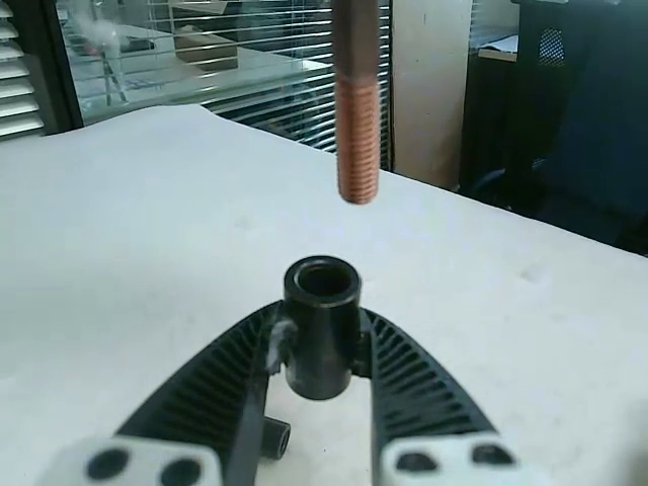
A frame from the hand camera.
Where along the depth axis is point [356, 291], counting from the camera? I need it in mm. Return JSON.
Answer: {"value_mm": 116}
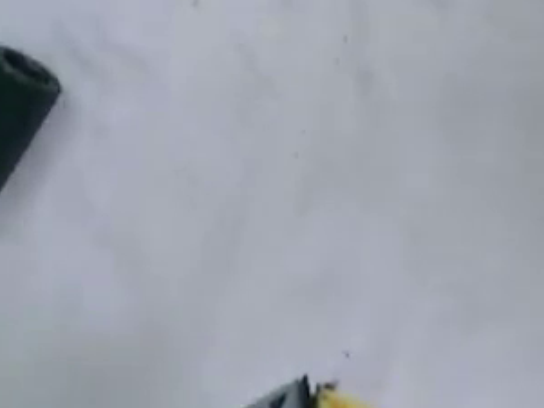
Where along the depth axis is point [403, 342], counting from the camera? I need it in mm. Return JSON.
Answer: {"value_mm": 213}
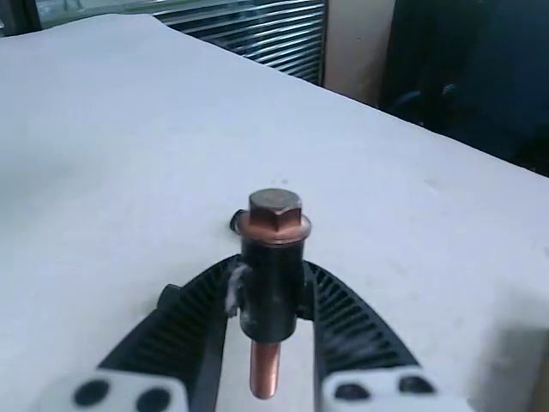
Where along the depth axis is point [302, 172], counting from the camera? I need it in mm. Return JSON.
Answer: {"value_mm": 376}
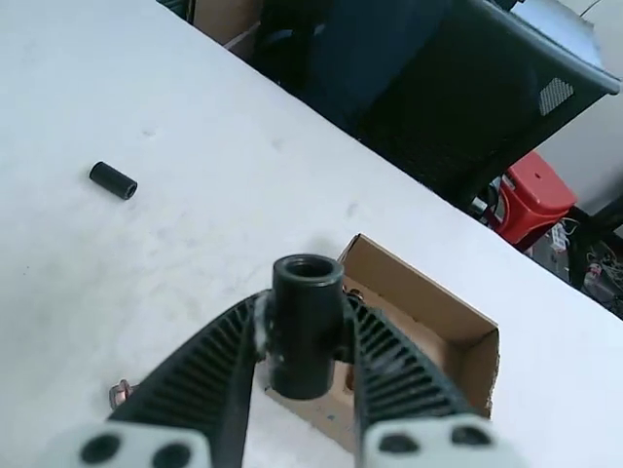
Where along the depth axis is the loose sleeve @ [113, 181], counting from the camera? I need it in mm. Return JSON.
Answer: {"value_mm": 365}
